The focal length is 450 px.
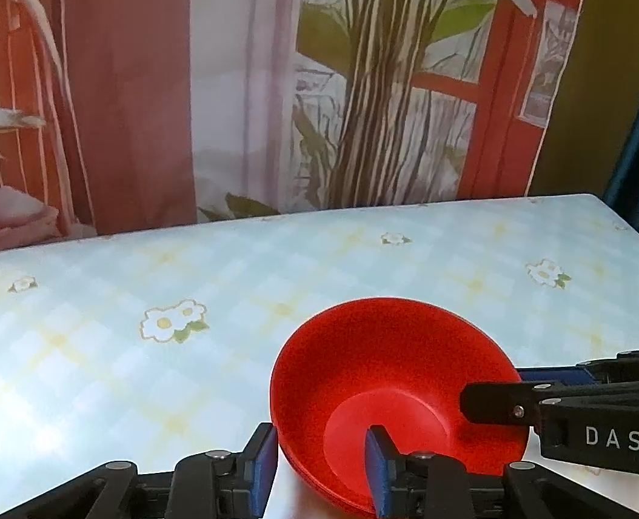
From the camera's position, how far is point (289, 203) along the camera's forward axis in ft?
1.579

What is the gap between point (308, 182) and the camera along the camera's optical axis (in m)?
0.470

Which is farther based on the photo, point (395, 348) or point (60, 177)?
point (60, 177)

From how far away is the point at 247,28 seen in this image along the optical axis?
0.356 m

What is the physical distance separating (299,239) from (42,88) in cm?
27.4

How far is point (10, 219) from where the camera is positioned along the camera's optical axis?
394 mm

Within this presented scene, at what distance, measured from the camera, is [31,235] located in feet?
1.354

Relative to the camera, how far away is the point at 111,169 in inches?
16.05

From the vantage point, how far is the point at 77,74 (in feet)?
1.105

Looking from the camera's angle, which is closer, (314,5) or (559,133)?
(314,5)

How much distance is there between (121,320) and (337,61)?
0.948 ft

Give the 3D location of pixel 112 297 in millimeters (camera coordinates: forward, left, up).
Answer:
(302, 148, -24)

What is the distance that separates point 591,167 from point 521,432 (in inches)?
22.75

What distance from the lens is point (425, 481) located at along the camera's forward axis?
97mm

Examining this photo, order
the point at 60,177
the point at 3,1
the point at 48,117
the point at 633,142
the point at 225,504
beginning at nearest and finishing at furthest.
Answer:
the point at 225,504, the point at 3,1, the point at 48,117, the point at 60,177, the point at 633,142

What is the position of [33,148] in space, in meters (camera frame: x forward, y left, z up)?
(0.364, 0.271, 0.117)

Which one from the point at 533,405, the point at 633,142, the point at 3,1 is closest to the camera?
the point at 533,405

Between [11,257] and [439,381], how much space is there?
0.360 metres

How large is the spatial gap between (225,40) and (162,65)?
0.058 m

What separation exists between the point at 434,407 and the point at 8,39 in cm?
43.2

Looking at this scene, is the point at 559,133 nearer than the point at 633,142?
Yes

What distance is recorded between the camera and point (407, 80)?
41.4cm

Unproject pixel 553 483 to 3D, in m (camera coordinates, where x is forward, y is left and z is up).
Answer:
(0.077, -0.049, -0.045)
